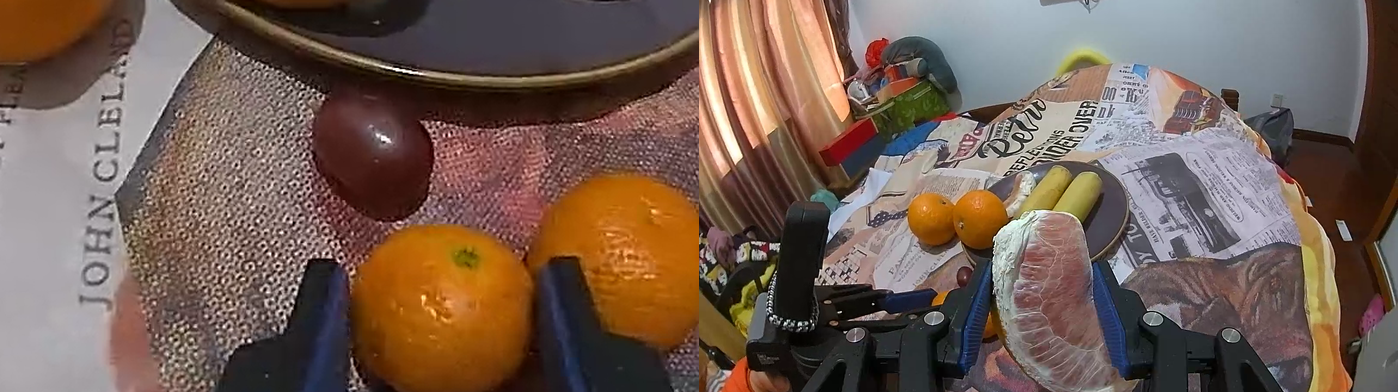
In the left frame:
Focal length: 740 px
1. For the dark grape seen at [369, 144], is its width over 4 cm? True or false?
False.
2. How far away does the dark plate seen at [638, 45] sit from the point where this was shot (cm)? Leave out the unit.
18.1
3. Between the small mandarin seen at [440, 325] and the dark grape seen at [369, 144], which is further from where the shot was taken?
dark grape
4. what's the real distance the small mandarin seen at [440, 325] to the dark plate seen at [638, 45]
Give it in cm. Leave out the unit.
9.8
